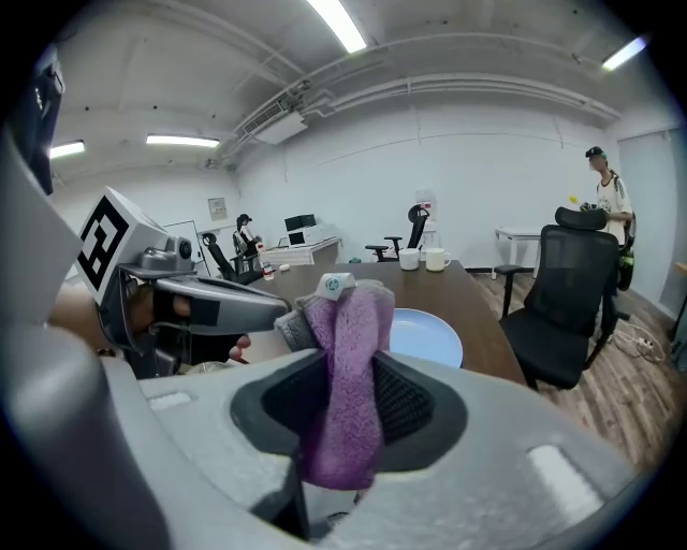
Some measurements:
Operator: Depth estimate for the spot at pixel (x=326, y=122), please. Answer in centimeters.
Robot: Depth: 247.5 centimeters.
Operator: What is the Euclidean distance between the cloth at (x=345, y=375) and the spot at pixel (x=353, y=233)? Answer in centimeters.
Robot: About 298.6 centimeters apart.
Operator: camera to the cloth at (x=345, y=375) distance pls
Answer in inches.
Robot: Somewhere near 3.5 inches.
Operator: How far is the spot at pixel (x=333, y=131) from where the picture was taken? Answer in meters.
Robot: Approximately 2.492 meters.
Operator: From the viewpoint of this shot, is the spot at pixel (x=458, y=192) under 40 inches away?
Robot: no
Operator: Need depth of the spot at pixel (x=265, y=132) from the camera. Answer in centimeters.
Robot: It's 225.4 centimeters away.
